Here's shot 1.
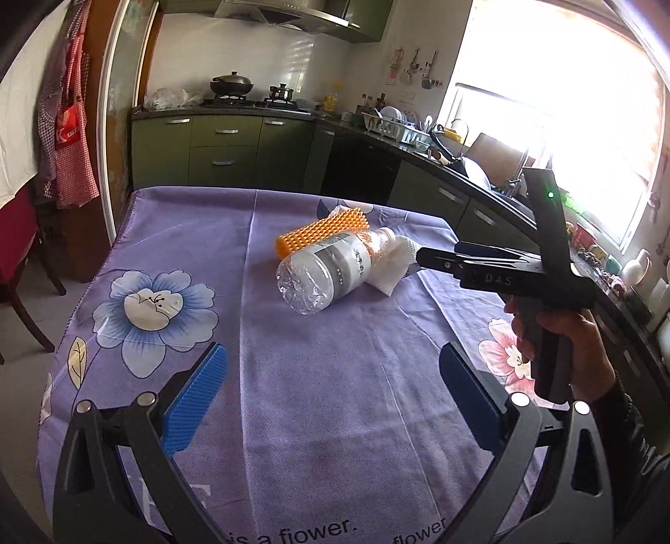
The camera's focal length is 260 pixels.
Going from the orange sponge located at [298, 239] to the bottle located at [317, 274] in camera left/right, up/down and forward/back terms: 0.028 m to the right, 0.044 m down and 0.067 m back.
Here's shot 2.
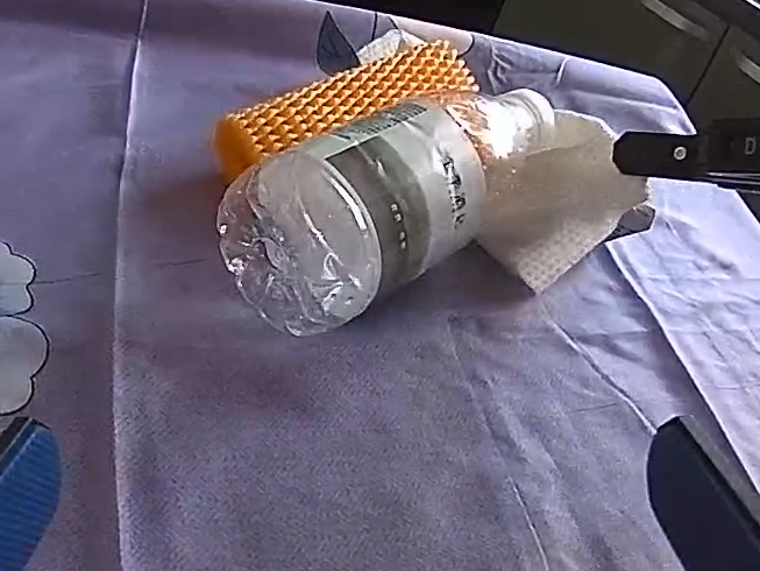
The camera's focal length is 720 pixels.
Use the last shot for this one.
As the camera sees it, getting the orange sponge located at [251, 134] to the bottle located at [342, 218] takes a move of 0.039 m to the right, 0.036 m down and 0.057 m back.
